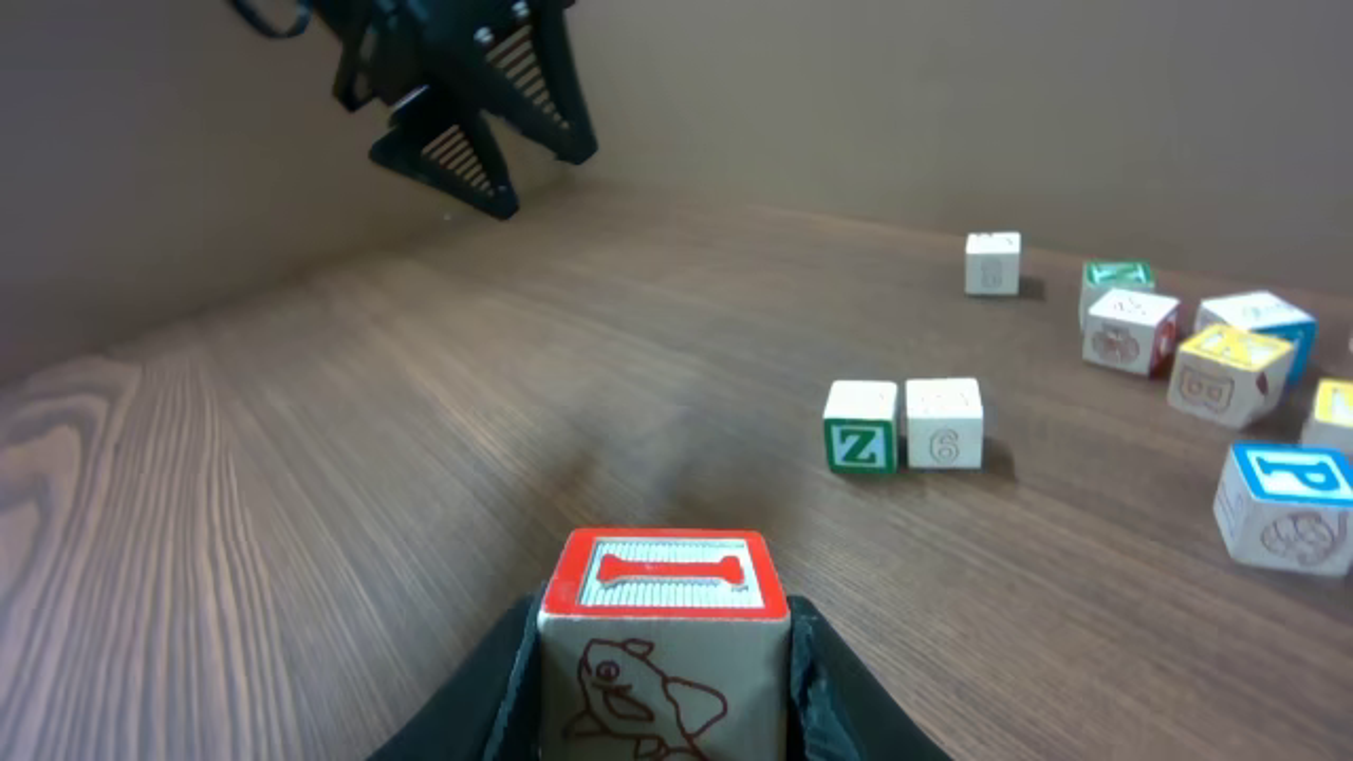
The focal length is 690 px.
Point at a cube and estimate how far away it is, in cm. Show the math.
Location: (664, 605)
Edges: (542, 644), (787, 644)
Span in pixels = 787 − 542 = 245 px
True span ≈ 2.9 cm
Distance = focal length × true span ÷ span in pixels = 690 × 2.9 ÷ 245 = 8.2 cm
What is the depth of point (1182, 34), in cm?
36.3
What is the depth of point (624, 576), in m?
0.089
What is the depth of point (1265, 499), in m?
0.217
